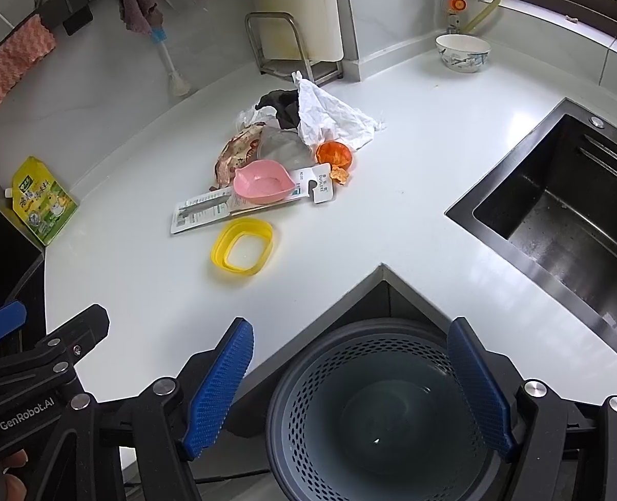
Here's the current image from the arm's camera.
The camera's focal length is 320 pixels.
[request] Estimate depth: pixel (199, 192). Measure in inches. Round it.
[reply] 18 inches from the camera.
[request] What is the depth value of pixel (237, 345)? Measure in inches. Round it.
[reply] Looks like 4 inches.
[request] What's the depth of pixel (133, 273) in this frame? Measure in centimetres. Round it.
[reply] Looks like 40 centimetres.
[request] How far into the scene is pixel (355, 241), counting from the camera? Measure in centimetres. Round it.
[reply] The depth is 34 centimetres.
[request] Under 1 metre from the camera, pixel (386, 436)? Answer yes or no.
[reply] yes
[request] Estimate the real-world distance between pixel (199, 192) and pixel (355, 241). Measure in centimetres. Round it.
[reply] My estimate is 26 centimetres.
